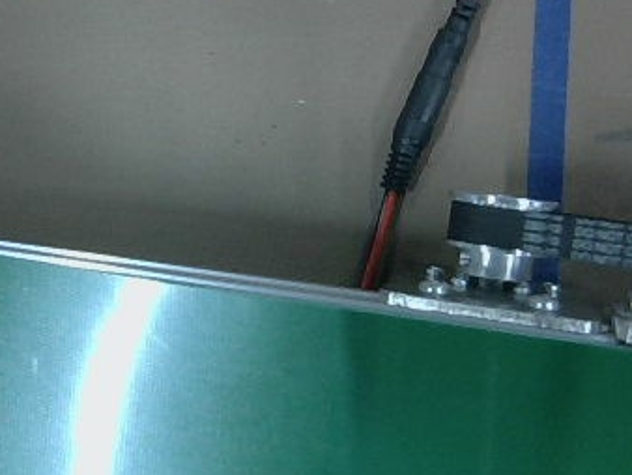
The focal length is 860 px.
Tell me how far it is between point (518, 70) and point (442, 245). Report lengths in millimetres. Use a full sentence. Answer: The segment joining point (518, 70) and point (442, 245) has a length of 57 millimetres.
What distance separates point (522, 208) from the camera in millimetres? Use a full sentence. Answer: By my estimate, point (522, 208) is 215 millimetres from the camera.
Can you tell how far point (376, 77) is from the camera in millimetres? Use a full sentence. Answer: The distance between the lens and point (376, 77) is 267 millimetres.
Could you estimate how far point (498, 204) is from the camera in millimetres? Use a full sentence. Answer: From the lens, point (498, 204) is about 217 millimetres away.
Tell me the distance from the viewpoint to point (518, 70). Report lengths in millimetres. Use a full sentence. Answer: The estimated depth of point (518, 70) from the camera is 259 millimetres.
How far into the scene is point (10, 386), counting from the camera in millimetres? Use a full sentence. Answer: The distance from the camera to point (10, 386) is 221 millimetres.
What is the distance between the camera and point (442, 245) in millimetres? Use a full sentence. Answer: Point (442, 245) is at a depth of 266 millimetres.
If I'm looking through this camera, how far away is point (172, 242) in millimetres? Use a full sentence. Answer: In this image, the depth of point (172, 242) is roughly 282 millimetres.
